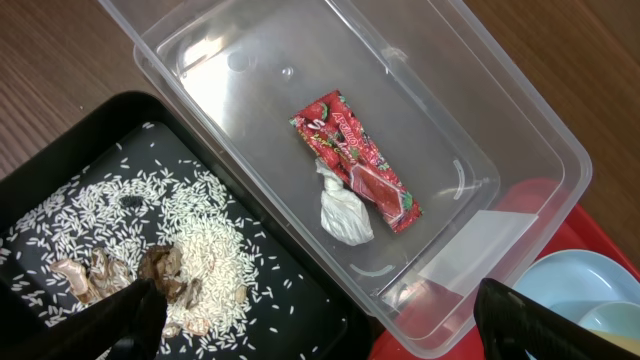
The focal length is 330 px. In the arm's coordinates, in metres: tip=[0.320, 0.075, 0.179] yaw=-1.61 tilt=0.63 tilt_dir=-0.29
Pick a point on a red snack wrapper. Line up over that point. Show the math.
Red snack wrapper: pixel (327, 125)
Spot straight below the gripper: (280, 251)
Gap right in the image ≈ 0.036 m
Gap up in the image ≈ 0.108 m
Image right, in the arm's axes = (cos(yaw), sin(yaw)) = (cos(-1.61), sin(-1.61)) = (-0.039, -0.999)
Image up, in the arm's axes = (-sin(yaw), cos(yaw)) = (0.999, -0.039)
Move = gap right × image right + gap up × image up = 0.036 × (-0.039, -0.999) + 0.108 × (0.999, -0.039) = (0.106, -0.040) m
Target = tip + move = (0.320, 0.075) + (0.106, -0.040) = (0.426, 0.035) m
Length of the move = √(0.106² + (-0.040)²) = 0.113 m
Lined up already (within 0.02 m)? 0.113 ≥ 0.02, so no
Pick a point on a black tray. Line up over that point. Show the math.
Black tray: pixel (327, 325)
Spot straight below the gripper: (280, 251)
Gap right in the image ≈ 0.042 m
Gap up in the image ≈ -0.062 m
Image right, in the arm's axes = (cos(yaw), sin(yaw)) = (cos(-1.61), sin(-1.61)) = (-0.039, -0.999)
Image up, in the arm's axes = (-sin(yaw), cos(yaw)) = (0.999, -0.039)
Move = gap right × image right + gap up × image up = 0.042 × (-0.039, -0.999) + (-0.062) × (0.999, -0.039) = (-0.064, -0.040) m
Target = tip + move = (0.320, 0.075) + (-0.064, -0.040) = (0.256, 0.035) m
Length of the move = √((-0.064)² + (-0.040)²) = 0.075 m
Lined up already (within 0.02 m)? 0.075 ≥ 0.02, so no
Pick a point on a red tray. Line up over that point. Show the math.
Red tray: pixel (581, 234)
Spot straight below the gripper: (280, 251)
Gap right in the image ≈ 0.313 m
Gap up in the image ≈ 0.018 m
Image right, in the arm's axes = (cos(yaw), sin(yaw)) = (cos(-1.61), sin(-1.61)) = (-0.039, -0.999)
Image up, in the arm's axes = (-sin(yaw), cos(yaw)) = (0.999, -0.039)
Move = gap right × image right + gap up × image up = 0.313 × (-0.039, -0.999) + 0.018 × (0.999, -0.039) = (0.006, -0.313) m
Target = tip + move = (0.320, 0.075) + (0.006, -0.313) = (0.326, -0.238) m
Length of the move = √(0.006² + (-0.313)²) = 0.313 m
Lined up already (within 0.02 m)? 0.313 ≥ 0.02, so no
